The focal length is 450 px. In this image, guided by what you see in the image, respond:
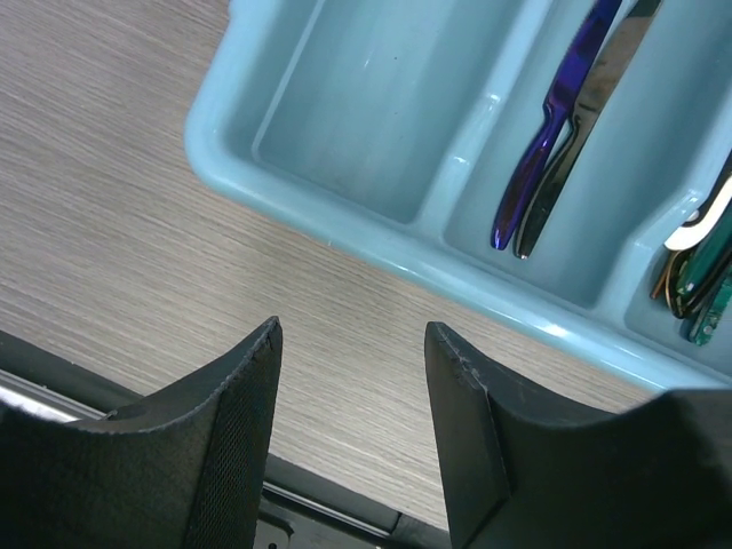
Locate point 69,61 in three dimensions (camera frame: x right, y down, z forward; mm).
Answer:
(-206, -149, 307)

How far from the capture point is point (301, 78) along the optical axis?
27.3cm

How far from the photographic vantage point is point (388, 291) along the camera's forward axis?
0.316 m

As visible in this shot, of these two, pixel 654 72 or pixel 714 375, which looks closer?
pixel 714 375

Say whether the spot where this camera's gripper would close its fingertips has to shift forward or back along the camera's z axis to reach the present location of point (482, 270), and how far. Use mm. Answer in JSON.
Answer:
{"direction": "forward", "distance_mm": 78}

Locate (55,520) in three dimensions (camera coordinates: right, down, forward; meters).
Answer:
(-0.030, 0.024, 0.043)

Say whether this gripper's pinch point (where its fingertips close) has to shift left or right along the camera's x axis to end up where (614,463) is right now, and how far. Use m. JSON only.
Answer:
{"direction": "right", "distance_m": 0.030}

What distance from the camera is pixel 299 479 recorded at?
327 mm

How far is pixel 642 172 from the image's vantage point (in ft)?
0.974

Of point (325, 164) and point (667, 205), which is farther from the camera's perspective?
point (325, 164)

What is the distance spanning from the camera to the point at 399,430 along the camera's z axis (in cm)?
32.2

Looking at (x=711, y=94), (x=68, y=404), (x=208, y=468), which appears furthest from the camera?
(x=68, y=404)

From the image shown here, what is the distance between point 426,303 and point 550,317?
0.348 feet

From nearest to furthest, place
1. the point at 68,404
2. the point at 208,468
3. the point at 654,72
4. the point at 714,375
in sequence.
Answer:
the point at 208,468, the point at 714,375, the point at 654,72, the point at 68,404

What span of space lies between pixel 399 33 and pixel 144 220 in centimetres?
21.8

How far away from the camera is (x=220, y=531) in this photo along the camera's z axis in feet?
0.269

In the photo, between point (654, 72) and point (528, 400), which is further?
point (654, 72)

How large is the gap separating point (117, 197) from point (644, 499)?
0.345m

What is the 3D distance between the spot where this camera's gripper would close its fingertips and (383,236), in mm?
83

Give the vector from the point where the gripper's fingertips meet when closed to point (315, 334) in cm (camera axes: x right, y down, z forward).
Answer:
(-3.3, 2.2, 16.8)

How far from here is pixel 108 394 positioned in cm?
32.7

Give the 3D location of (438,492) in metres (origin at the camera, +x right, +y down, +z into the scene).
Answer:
(0.052, 0.156, 0.324)

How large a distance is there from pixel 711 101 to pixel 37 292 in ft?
1.489

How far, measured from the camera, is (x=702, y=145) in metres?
0.241

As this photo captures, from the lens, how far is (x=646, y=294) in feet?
1.016

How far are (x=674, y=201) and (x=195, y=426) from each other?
0.271 meters

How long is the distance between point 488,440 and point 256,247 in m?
0.260
